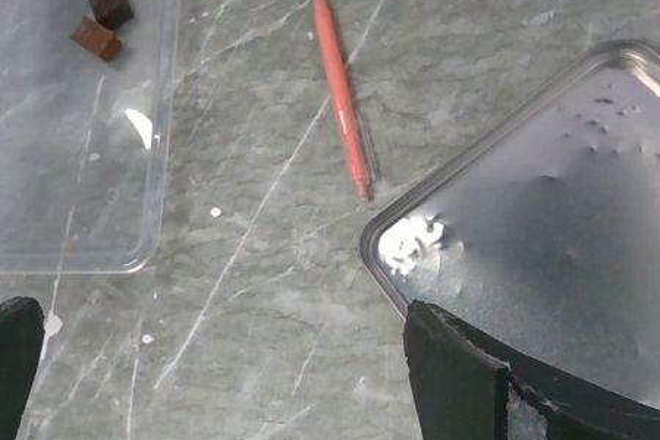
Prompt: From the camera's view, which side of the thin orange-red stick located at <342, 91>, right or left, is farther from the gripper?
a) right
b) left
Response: a

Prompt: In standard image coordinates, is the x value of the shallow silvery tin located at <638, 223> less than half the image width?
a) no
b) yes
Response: a

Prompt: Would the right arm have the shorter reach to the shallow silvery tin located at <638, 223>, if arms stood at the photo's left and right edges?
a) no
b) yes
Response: b

